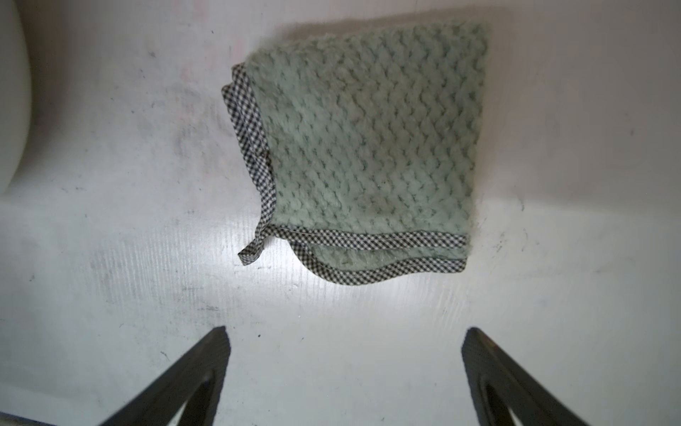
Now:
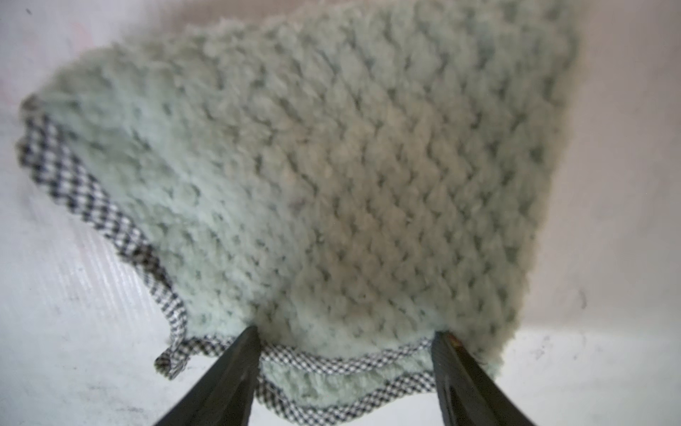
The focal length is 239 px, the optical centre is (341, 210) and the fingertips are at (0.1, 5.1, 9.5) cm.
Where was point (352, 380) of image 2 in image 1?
[375, 254]
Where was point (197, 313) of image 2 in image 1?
[281, 203]
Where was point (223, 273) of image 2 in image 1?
[304, 173]
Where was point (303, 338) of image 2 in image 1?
[344, 221]
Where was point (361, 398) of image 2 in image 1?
[381, 268]
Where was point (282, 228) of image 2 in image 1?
[343, 139]
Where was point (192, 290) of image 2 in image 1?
[285, 183]
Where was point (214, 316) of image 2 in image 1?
[291, 206]
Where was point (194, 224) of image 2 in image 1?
[291, 142]
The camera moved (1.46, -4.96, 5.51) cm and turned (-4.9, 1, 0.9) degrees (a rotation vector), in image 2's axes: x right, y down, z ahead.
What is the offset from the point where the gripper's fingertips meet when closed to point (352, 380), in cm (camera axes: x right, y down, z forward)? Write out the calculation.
Same point in image 1: (375, 254)
Lens distortion: small
Without the rotation = (375, 254) rotated by (4.9, -1, -0.9) degrees = (371, 233)
Shift in y = 233 - 380 = -147 px
Pixels from centre = 233 - 210 = 23 px
Depth = (focal length × move down - pixels from centre × move ahead) / shift = (239 × (-4.96) - 23 × 5.51) / (-147) = (-1185.44 - 126.73) / (-147) = -1312.17 / (-147) = 8.9 cm
Right of the camera ≈ 0.4 cm
Down from the camera ≈ 5.9 cm
Offset = (right, down, depth) - fingertips = (0.4, 5.9, 8.9) - (0.1, 5.1, 9.5) = (0.3, 0.8, -0.6) cm
Between the fingers? yes
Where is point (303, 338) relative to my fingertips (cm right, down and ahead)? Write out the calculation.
Same point in image 1: (344, 221)
Lens distortion: small
Without the rotation = (344, 221) rotated by (4.9, -1, -0.9) degrees = (340, 201)
Shift in y = 201 - 338 = -137 px
Pixels from centre = 201 - 210 = -9 px
Depth = (focal length × move down - pixels from centre × move ahead) / shift = (239 × (-4.96) - (-9) × 5.51) / (-137) = (-1185.44 - (-49.59)) / (-137) = -1135.85 / (-137) = 8.3 cm
Right of the camera ≈ -1.3 cm
Down from the camera ≈ 4.1 cm
Offset = (right, down, depth) - fingertips = (-1.3, 4.1, 8.3) - (0.1, 5.1, 9.5) = (-1.4, -1.0, -1.2) cm
Between the fingers? maybe
